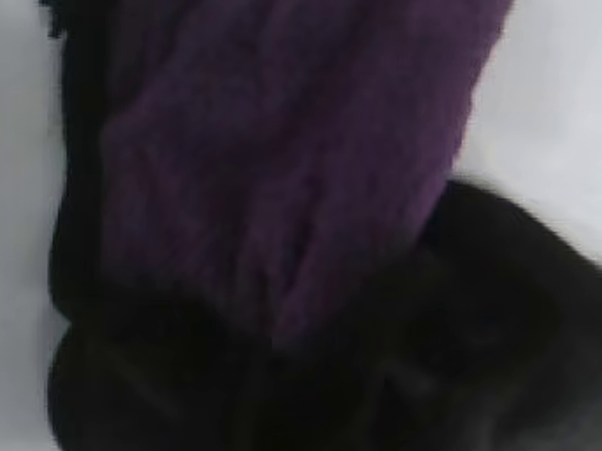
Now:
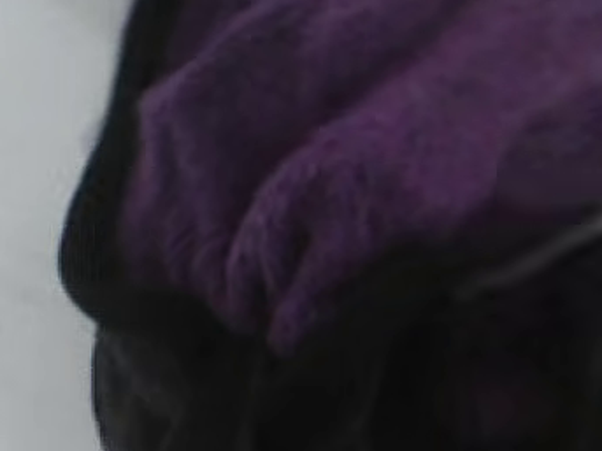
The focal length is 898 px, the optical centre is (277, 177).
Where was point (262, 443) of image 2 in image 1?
on the gripper
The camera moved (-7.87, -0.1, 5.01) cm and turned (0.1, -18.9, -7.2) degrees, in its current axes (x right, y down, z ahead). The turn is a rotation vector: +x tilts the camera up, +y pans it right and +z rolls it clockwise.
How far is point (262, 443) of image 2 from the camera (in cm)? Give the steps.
Same point in image 1: it moves with the camera, so can't triangulate
Depth by eye ≈ 9.3 cm
